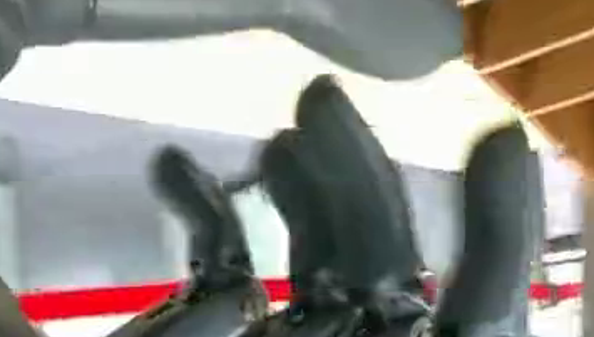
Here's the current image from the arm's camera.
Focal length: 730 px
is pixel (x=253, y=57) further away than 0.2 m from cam Yes
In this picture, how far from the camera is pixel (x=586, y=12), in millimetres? 187 mm
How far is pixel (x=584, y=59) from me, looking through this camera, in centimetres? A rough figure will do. 21 cm
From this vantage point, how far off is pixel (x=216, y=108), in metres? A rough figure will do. 0.52 m
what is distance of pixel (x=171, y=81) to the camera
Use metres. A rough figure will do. 0.45 m
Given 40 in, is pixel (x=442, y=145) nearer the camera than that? Yes
